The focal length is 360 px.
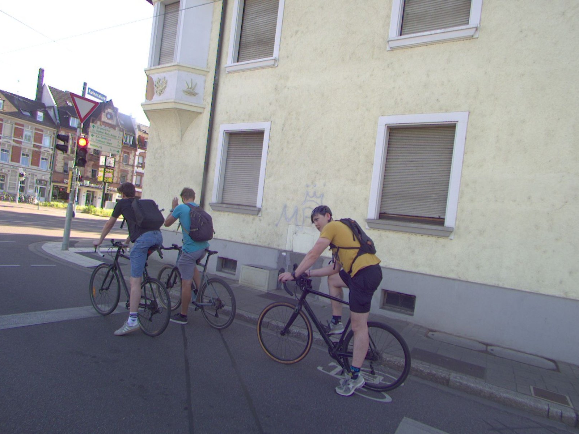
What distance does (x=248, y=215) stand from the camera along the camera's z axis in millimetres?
8304

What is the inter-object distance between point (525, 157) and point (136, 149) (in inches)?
2713

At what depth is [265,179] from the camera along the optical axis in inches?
320

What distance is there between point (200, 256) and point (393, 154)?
13.5 feet

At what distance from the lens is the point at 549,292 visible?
5.40m

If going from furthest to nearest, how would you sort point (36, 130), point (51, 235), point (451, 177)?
point (36, 130)
point (51, 235)
point (451, 177)

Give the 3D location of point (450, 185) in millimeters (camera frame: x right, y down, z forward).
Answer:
(2775, -519, 6236)

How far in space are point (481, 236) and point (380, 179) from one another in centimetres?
195

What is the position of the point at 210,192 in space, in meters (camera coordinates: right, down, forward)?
(-1.99, -0.59, 8.96)

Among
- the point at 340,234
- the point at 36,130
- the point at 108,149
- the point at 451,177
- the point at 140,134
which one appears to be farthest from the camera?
the point at 140,134

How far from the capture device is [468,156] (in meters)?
6.13

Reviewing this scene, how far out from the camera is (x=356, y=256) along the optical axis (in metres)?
3.61

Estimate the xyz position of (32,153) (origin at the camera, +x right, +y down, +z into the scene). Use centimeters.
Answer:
(-3745, -896, 5156)

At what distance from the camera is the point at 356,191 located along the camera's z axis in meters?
7.06

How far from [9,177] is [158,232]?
192 ft

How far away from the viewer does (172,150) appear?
9.78m

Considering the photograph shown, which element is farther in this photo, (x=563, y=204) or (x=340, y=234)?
(x=563, y=204)

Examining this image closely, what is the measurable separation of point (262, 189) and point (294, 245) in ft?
4.82

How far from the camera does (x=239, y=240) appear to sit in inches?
330

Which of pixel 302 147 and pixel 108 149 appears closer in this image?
pixel 302 147

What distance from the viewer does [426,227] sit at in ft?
20.4

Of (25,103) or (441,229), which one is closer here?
(441,229)

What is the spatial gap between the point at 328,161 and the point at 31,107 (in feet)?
206
